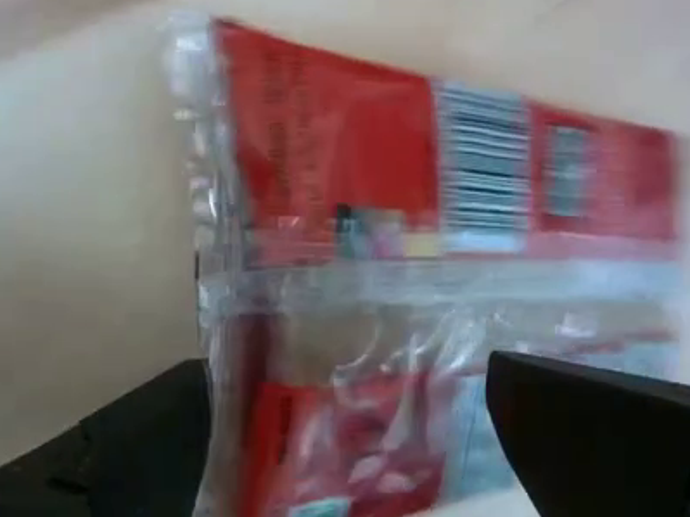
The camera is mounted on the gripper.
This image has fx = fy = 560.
**Could you check which is nearer to the camera, the spot at (512,322) or the spot at (334,178)? Tell me briefly.**
The spot at (334,178) is closer to the camera.

**Roughly how far is the spot at (355,478) from the spot at (87,510) in the actual scene, in inches? Tell me briefly.**
Looks like 2.9 inches.

**How much distance separates the camera from the spot at (261,286), in inches? Tell me briefly.**
About 4.3 inches.

**What's the camera's distance to the spot at (146,137), in inches? Tell me briefly.**
It's roughly 4.4 inches from the lens.

**distance camera the spot at (355,478)
Answer in inches. Tell me briefly.**
4.8 inches from the camera.

